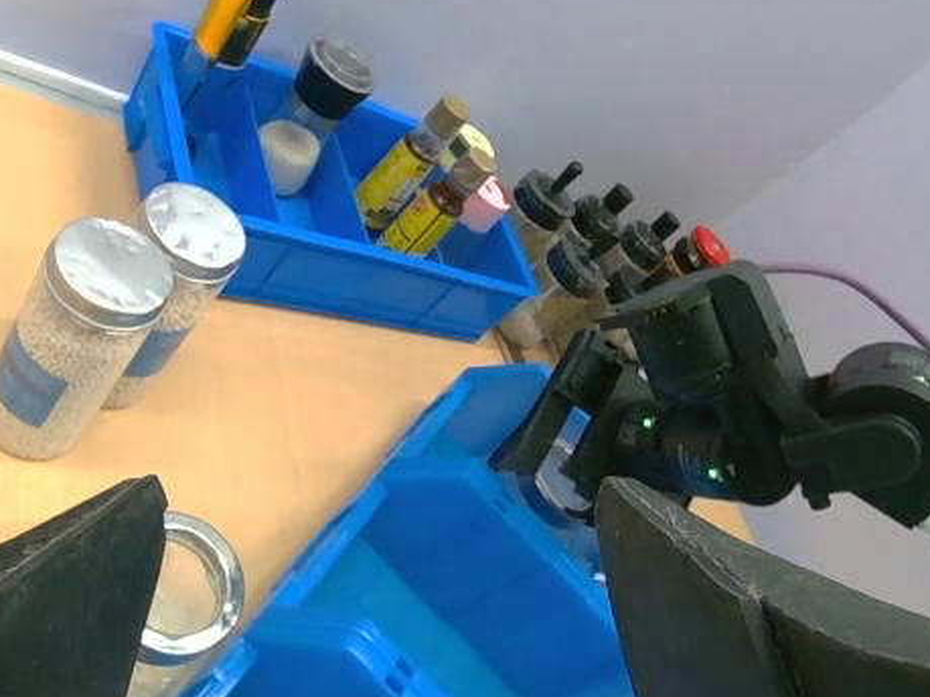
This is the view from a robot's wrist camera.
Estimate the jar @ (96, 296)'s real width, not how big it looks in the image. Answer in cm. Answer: 5.4 cm.
